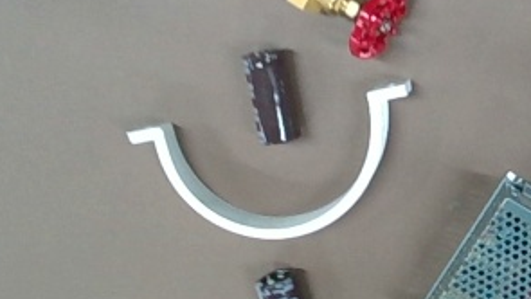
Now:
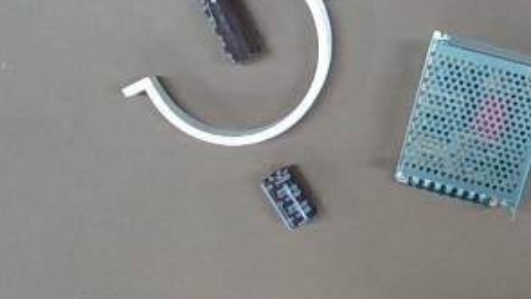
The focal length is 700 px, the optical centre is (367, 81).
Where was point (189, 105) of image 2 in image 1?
[201, 166]
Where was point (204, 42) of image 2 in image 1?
[237, 103]
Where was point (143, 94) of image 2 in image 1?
[150, 145]
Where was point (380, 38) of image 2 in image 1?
[442, 160]
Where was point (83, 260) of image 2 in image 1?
[37, 298]
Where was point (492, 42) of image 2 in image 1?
out of view
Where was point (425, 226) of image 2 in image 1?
out of view
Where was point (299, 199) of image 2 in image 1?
out of view
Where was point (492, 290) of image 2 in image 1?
out of view
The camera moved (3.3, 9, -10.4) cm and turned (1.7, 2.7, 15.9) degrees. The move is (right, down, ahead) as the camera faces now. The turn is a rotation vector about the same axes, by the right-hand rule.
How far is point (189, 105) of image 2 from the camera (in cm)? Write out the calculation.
Match in image 1: (201, 166)
Lens distortion: small
Corrected for the turn = (201, 166) rotated by (-1.7, -2.7, -15.9) degrees = (198, 236)
Shift in y = 236 - 105 = 131 px
Pixels from centre = 236 - 81 = 155 px
Depth = (focal length * move down - pixels from centre * move ahead) / shift = (700 * 9 - 155 * (-10.4)) / 131 = (6300 - (-1612)) / 131 = 7912 / 131 = 60.4 cm
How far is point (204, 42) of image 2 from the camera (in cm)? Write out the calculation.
Match in image 1: (237, 103)
Lens distortion: small
Corrected for the turn = (237, 103) rotated by (-1.7, -2.7, -15.9) degrees = (217, 164)
Shift in y = 164 - 42 = 122 px
Pixels from centre = 164 - 81 = 83 px
Depth = (focal length * move down - pixels from centre * move ahead) / shift = (700 * 9 - 83 * (-10.4)) / 122 = (6300 - (-863.2)) / 122 = 7163.2 / 122 = 58.7 cm
